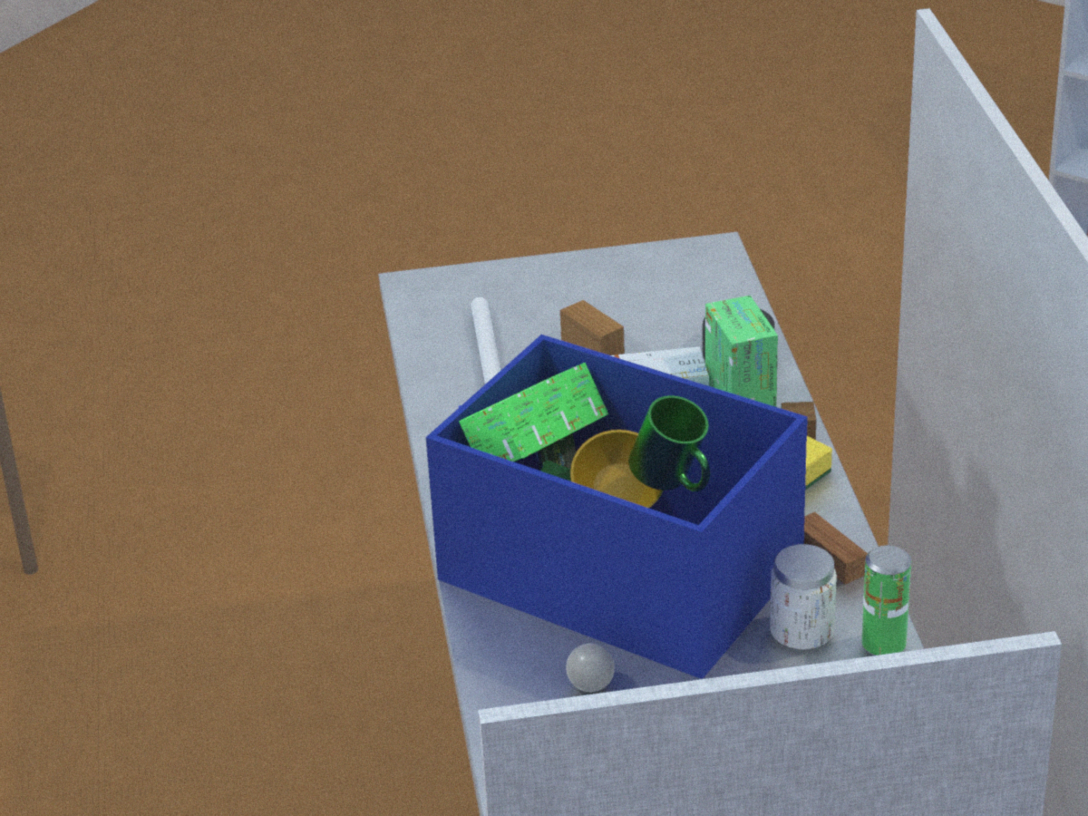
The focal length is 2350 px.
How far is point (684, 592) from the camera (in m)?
2.714
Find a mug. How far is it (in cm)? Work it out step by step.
Location: (670, 445)
Edge pixels: (669, 396), (669, 489)
Apparent size = 489 - 396 = 93 px
Real size ≈ 11.1 cm
Distance = focal length × real size / apparent size = 2350 × 11.1 / 93 = 280.5 cm
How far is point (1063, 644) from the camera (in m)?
3.145
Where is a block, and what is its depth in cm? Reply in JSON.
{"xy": [836, 548], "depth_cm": 291.3}
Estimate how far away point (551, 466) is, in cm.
290.4
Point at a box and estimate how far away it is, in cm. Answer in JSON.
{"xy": [741, 350], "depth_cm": 307.3}
